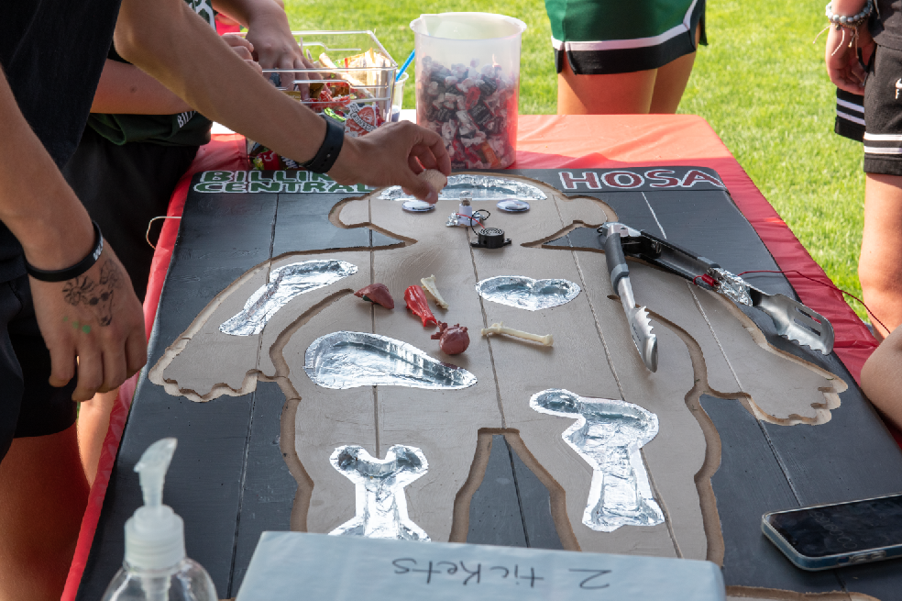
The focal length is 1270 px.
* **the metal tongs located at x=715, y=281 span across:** 0.14 m
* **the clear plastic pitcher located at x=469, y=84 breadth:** 0.15 m
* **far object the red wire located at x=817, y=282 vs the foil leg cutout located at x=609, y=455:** the red wire
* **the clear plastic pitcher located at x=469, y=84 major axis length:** 0.22 m
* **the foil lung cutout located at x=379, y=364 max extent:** 0.17 m
